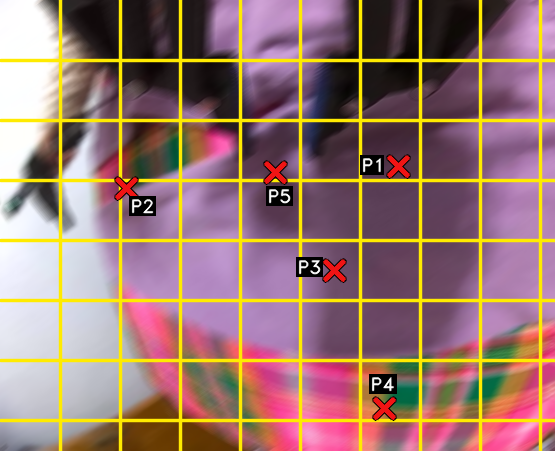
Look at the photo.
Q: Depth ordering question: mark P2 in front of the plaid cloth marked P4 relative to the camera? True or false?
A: False.
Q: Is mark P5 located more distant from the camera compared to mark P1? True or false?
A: True.
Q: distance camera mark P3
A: It's roughly 140 mm from the lens.
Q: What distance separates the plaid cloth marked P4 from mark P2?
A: I get 377 mm.
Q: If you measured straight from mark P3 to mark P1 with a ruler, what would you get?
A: Straight line: 71 mm.
